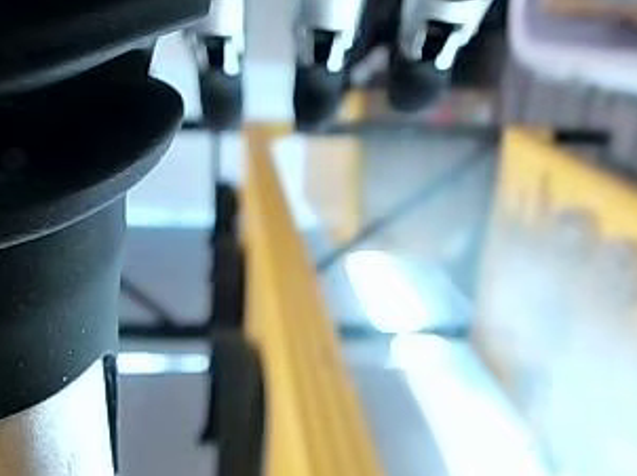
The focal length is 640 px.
[INFO] the surface at [104, 34] depth value: 2.1 inches
[INFO] the surface at [26, 348] depth estimate: 2.6 inches
[INFO] viewer distance to the surface at [49, 426]: 2.9 inches
[INFO] camera range to the surface at [72, 213]: 2.3 inches
[INFO] the surface at [121, 72] depth from viewpoint: 2.5 inches
[INFO] direct distance the surface at [43, 298]–the surface at [49, 426]: 0.7 inches
[INFO] measured depth of the surface at [112, 32]: 2.2 inches
[INFO] the surface at [104, 34] → the surface at [121, 72] length: 0.4 inches
